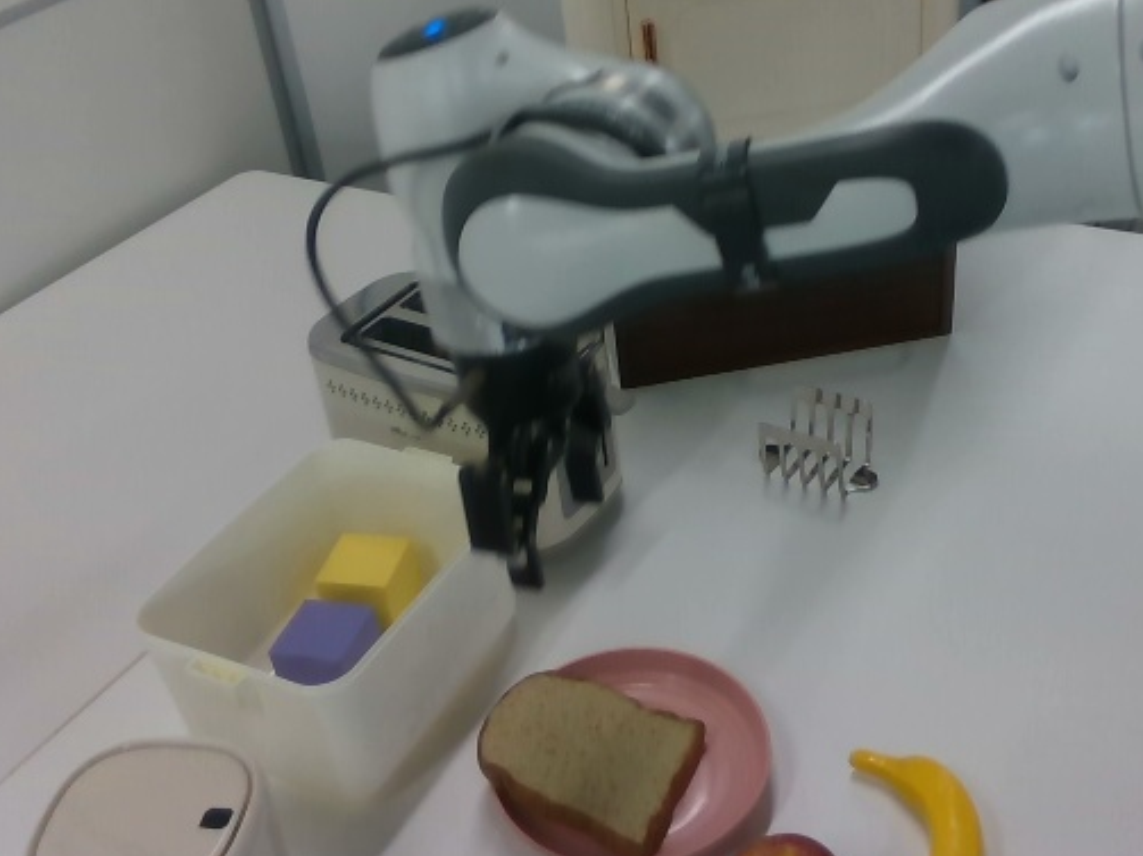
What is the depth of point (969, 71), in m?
0.58
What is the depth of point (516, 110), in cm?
71.1
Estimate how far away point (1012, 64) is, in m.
0.58
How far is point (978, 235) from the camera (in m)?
0.59
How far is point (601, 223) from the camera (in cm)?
60.9
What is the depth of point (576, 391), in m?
0.82
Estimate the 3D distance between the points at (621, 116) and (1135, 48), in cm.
23.4
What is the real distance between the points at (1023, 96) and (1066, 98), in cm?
1.7
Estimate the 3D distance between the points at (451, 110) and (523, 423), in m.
0.20
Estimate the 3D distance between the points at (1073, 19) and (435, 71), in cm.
30.6
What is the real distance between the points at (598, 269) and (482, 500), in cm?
23.0
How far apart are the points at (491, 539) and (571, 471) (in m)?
0.11
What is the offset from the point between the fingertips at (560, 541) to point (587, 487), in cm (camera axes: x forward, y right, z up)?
2.5, 1.7, 3.3
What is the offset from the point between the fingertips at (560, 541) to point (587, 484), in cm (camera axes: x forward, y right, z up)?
2.4, 1.7, 3.4
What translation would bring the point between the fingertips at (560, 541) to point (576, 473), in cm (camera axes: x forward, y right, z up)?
2.3, 0.9, 4.2
